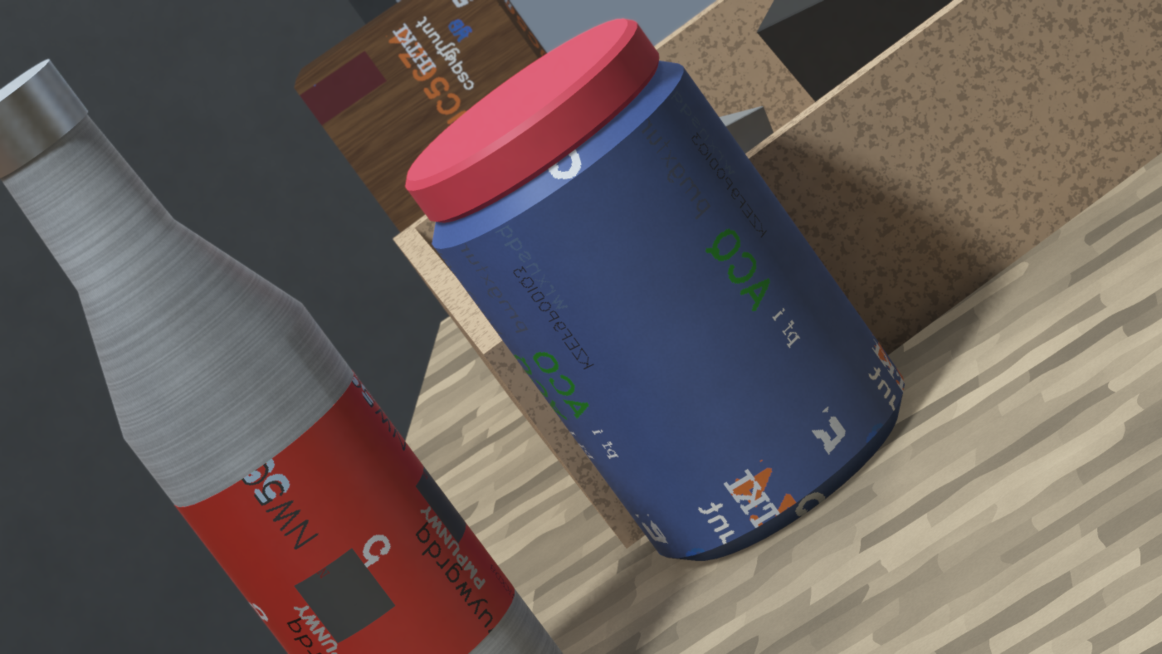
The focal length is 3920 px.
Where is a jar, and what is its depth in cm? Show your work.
Location: (657, 294)
Endpoints: (505, 82), (810, 509)
Size in pixels = sqrt((810 - 505)^2 + (509 - 82)^2) = 525 px
Real size ≈ 15.4 cm
Distance from the camera = focal length * real size / size in pixels = 3920 * 15.4 / 525 = 115.0 cm
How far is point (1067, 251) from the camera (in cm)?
117.0
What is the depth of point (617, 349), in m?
1.093
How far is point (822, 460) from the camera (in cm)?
110.3
